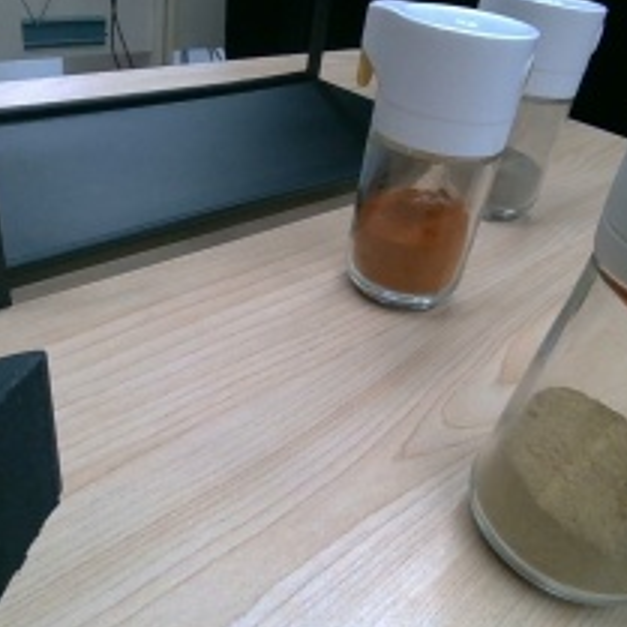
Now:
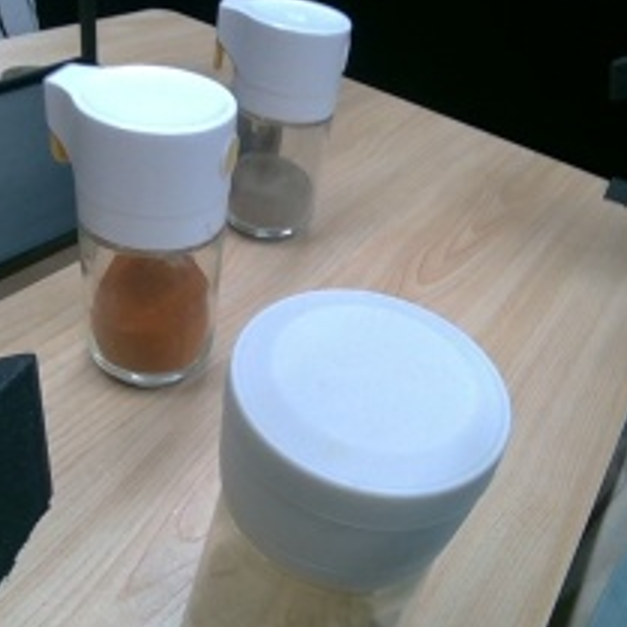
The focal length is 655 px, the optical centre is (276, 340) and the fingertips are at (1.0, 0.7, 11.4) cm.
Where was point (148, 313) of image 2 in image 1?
[416, 232]
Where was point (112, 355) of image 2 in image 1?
[374, 273]
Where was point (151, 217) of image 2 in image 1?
[452, 121]
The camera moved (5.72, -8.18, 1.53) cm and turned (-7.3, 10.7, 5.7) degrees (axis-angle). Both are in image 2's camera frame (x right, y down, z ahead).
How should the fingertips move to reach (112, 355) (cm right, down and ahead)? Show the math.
Match in image 1: (374, 273)
Lens distortion: small
Corrected for the turn = (374, 273) rotated by (7.3, -10.7, -5.7) degrees = (240, 185)
Disparity in y = 185 - 355 = -170 px
Pixels from centre = 185 - 340 = -155 px
Depth = (focal length * move down - pixels from centre * move ahead) / disparity = (655 * (-8.18) - (-155) * 1.53) / (-170) = (-5357.9 - (-237.15)) / (-170) = -5120.75 / (-170) = 30.1 cm
Right of the camera = (x - centre x) * depth / focal length = (112 - 276) * 30.1 / 655 = -7.5 cm
Down from the camera = (y - centre y) * depth / focal length = (355 - 340) * 30.1 / 655 = 0.7 cm
Offset = (right, down, depth) - fingertips = (-7.5, 0.7, 30.1) - (1.0, 0.7, 11.4) = (-8.5, 0.0, 18.7) cm
Between the fingers? no
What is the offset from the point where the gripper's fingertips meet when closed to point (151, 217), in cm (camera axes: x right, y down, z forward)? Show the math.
Match in image 1: (452, 121)
Lens distortion: small
Corrected for the turn = (452, 121) rotated by (7.3, -10.7, -5.7) degrees = (305, 21)
Disparity in y = 21 - 217 = -196 px
Pixels from centre = 21 - 340 = -319 px
Depth = (focal length * move down - pixels from centre * move ahead) / disparity = (655 * (-8.18) - (-319) * 1.53) / (-196) = (-5357.9 - (-488.07)) / (-196) = -4869.83 / (-196) = 24.8 cm
Right of the camera = (x - centre x) * depth / focal length = (151 - 276) * 24.8 / 655 = -4.7 cm
Down from the camera = (y - centre y) * depth / focal length = (217 - 340) * 24.8 / 655 = -4.7 cm
Offset = (right, down, depth) - fingertips = (-4.7, -4.7, 24.8) - (1.0, 0.7, 11.4) = (-5.7, -5.4, 13.4) cm
Between the fingers? no
